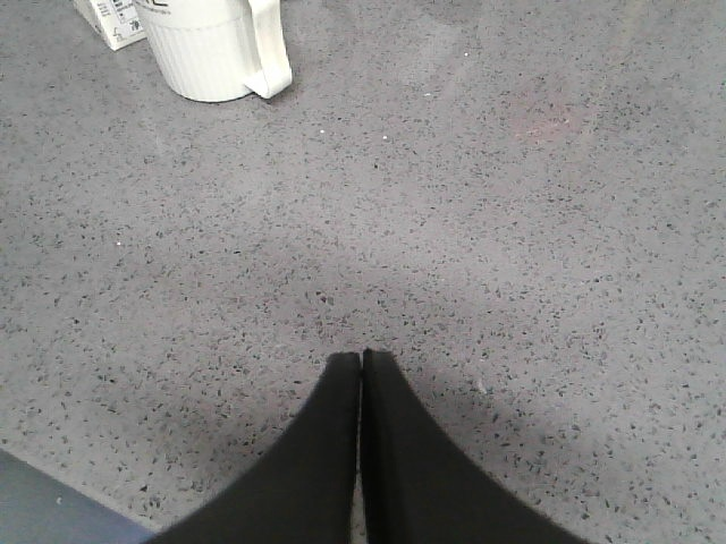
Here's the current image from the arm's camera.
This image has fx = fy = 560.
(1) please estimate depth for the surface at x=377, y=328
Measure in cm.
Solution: 26.4
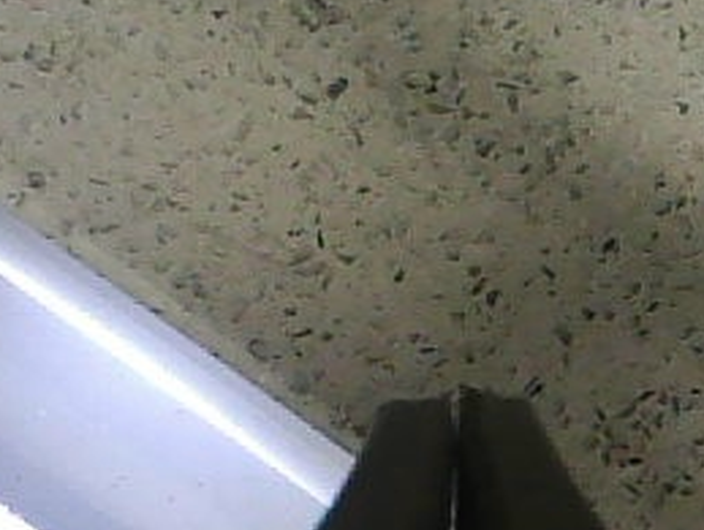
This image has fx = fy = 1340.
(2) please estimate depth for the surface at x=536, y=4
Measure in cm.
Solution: 20.7
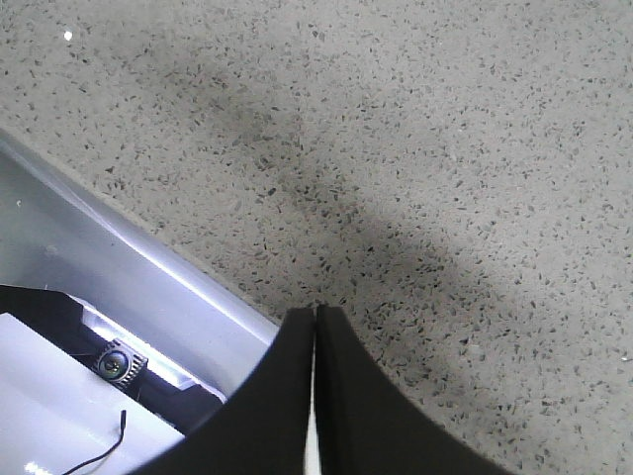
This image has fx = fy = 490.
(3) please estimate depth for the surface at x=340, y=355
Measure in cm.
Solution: 8.7
